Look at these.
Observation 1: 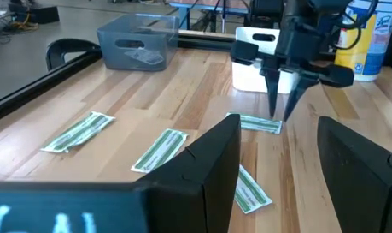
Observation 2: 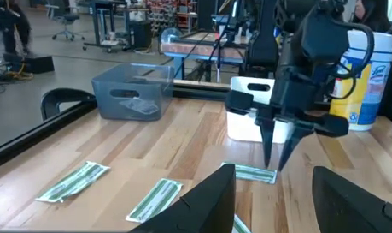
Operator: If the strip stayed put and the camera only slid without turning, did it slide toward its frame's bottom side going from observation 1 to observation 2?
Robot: no
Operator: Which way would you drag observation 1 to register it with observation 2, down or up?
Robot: down
